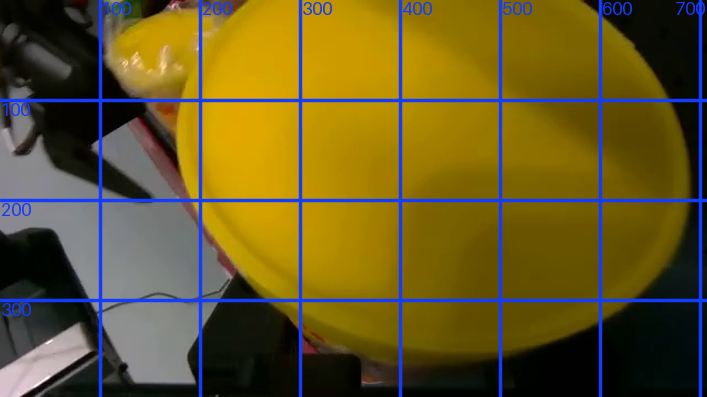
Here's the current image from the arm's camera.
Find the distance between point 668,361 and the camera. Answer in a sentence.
Point 668,361 sits about 0.27 meters away.
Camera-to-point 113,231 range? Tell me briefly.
Close to 1.44 meters.
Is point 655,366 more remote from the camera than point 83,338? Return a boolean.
false
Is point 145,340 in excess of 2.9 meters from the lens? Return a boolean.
false
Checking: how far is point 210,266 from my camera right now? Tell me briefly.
Approximately 1.32 meters.
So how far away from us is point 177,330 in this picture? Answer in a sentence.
Its depth is about 1.24 meters.
